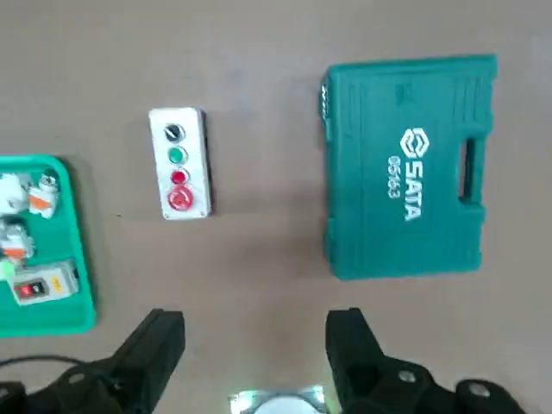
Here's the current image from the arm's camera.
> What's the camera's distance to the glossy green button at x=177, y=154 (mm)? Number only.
504
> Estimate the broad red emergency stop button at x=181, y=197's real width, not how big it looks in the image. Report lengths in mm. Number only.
38
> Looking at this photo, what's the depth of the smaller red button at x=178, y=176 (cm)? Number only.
51
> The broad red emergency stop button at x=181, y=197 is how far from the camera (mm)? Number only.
511
